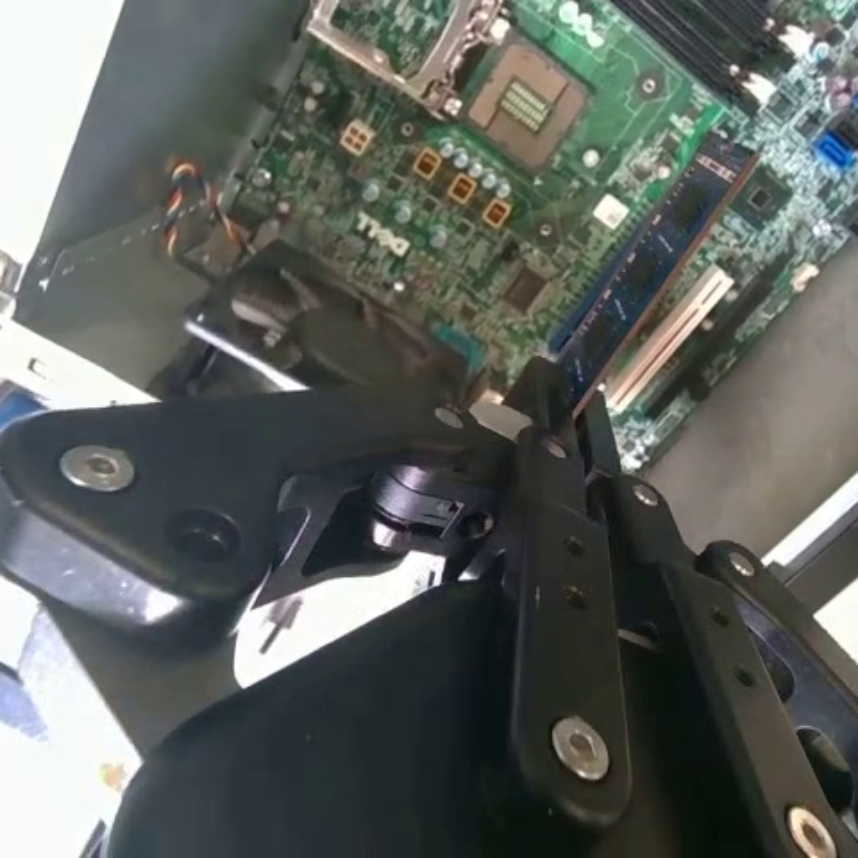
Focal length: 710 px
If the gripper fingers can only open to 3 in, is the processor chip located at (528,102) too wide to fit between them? no
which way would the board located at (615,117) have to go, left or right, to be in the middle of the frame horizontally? left
